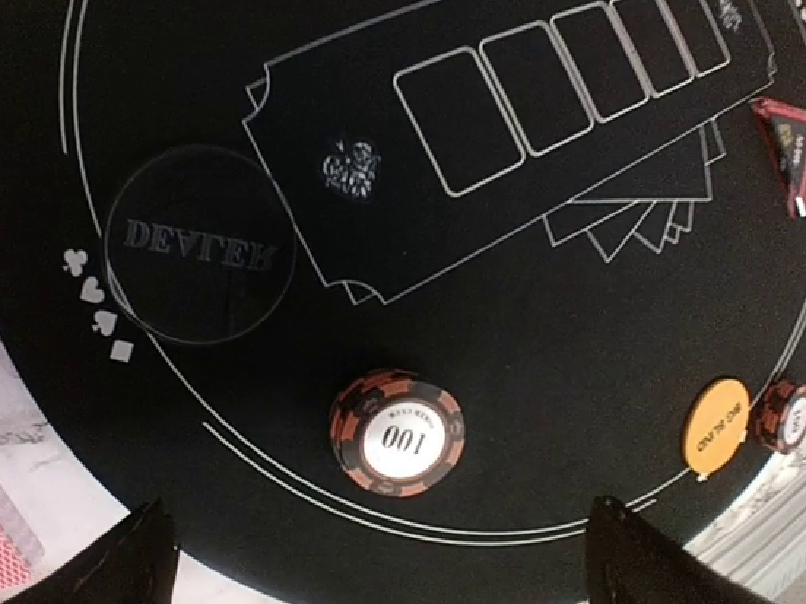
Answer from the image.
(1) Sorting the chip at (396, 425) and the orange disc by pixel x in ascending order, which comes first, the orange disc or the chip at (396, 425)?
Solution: the chip
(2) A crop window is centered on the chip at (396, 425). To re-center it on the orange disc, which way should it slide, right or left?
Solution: right
